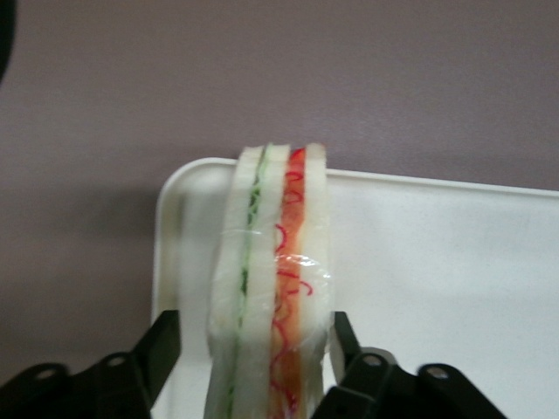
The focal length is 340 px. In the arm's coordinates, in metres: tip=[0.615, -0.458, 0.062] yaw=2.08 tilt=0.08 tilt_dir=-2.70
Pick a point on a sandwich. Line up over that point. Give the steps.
Sandwich: at (272, 289)
Where the gripper would land: (256, 322)
Offset right in the picture ≈ 0.008 m
Offset up in the picture ≈ 0.023 m
Picture right, in the arm's axes = (cos(yaw), sin(yaw)) = (cos(2.08), sin(2.08)) = (-0.487, 0.873)
Picture up, in the arm's axes = (-sin(yaw), cos(yaw)) = (-0.873, -0.487)
Move = offset right × picture right + offset up × picture up = 0.008 × (-0.487, 0.873) + 0.023 × (-0.873, -0.487) = (-0.024, -0.004) m
Goal = tip + move = (0.615, -0.458) + (-0.024, -0.004) = (0.591, -0.462) m
Length of the move = √((-0.024)² + (-0.004)²) = 0.024 m
Lined up to begin with (within 0.02 m)? 0.024 ≥ 0.02, so no
